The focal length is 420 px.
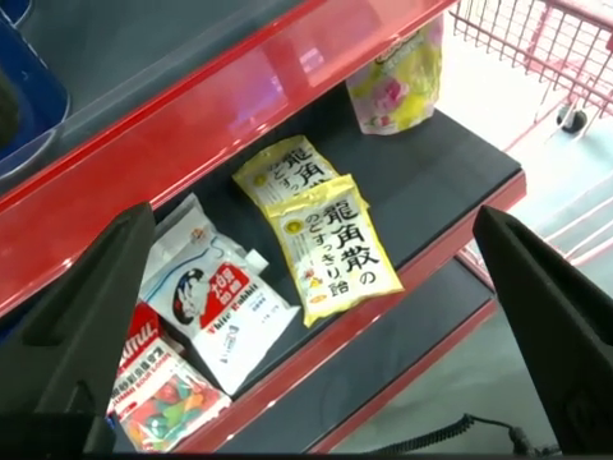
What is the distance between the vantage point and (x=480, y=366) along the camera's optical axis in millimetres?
942

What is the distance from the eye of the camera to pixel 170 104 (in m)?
0.180

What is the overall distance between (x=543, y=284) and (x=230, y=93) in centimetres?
14.7

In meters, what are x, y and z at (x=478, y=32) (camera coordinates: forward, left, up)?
(0.602, -0.236, 0.272)

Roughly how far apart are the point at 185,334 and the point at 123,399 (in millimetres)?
106

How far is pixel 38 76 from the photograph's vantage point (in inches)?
6.49

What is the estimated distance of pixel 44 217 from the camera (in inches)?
6.79

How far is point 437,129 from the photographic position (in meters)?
0.680

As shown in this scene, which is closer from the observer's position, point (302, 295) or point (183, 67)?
point (183, 67)

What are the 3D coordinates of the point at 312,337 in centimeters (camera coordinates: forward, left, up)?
(54.3, -0.7, -13.9)

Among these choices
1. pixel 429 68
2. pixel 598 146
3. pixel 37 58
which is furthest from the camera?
pixel 598 146

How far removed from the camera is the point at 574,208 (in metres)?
1.095

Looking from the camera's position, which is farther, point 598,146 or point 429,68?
point 598,146

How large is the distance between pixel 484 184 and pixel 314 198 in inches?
9.45

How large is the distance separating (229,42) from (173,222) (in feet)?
1.488

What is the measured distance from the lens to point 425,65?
63.3cm

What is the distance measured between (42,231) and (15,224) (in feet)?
0.033

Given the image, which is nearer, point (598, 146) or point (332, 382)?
point (332, 382)

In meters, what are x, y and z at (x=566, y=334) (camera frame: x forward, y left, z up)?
(0.092, -0.055, -0.022)

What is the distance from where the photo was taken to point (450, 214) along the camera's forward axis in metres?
0.600

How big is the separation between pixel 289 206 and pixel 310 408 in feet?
1.545

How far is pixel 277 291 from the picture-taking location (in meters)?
0.567

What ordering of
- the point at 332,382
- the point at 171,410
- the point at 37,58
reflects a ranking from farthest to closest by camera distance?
the point at 332,382 → the point at 171,410 → the point at 37,58
